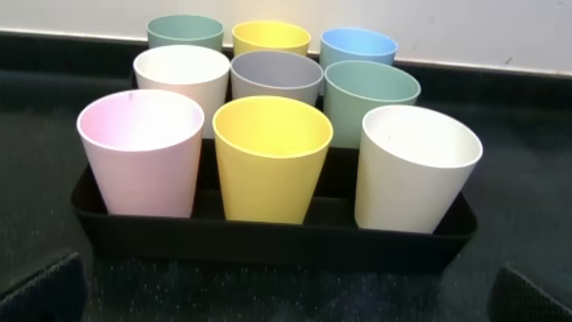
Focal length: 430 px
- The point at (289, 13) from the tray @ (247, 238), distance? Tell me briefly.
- Just about 342 millimetres.
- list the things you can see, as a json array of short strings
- ["pink cup", "yellow cup at the front", "yellow cup at the back", "white cup at the front right", "white cup in the middle row", "grey cup", "green cup in the middle row", "green cup at the back", "blue cup", "black tray", "dark surface", "pale wall", "gripper fingers"]
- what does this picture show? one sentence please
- nine plain cups in various pastel colours sit in three rows in a black tray on a dark surface, with a pale wall behind.
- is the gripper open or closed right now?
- it looks open, with its dark fingers far apart at the bottom corners.
